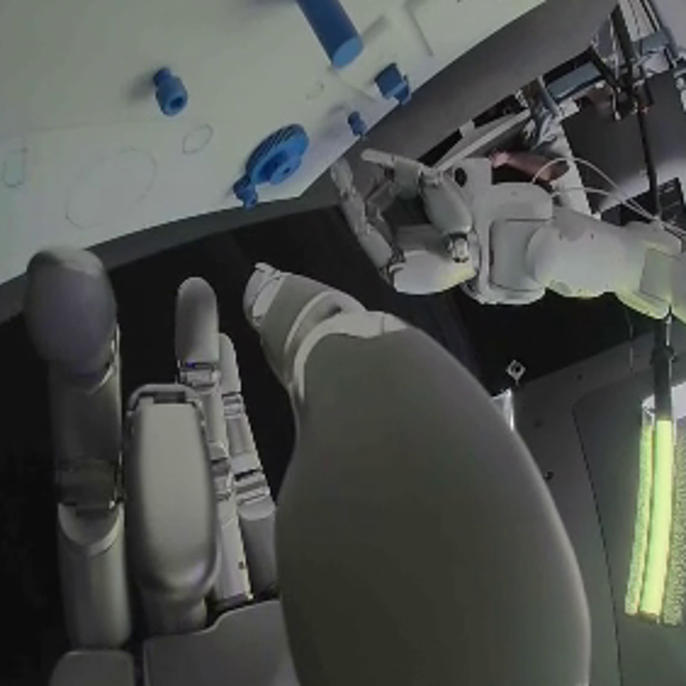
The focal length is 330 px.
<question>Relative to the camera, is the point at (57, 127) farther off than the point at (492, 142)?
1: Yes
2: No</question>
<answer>2: No</answer>
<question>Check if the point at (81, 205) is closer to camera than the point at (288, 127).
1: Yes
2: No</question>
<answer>1: Yes</answer>
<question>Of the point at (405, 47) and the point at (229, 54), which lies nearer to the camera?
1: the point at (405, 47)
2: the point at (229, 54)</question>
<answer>2: the point at (229, 54)</answer>
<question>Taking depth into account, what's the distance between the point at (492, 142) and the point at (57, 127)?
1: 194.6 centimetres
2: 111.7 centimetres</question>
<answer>1: 194.6 centimetres</answer>
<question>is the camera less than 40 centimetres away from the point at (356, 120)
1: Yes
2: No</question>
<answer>1: Yes</answer>
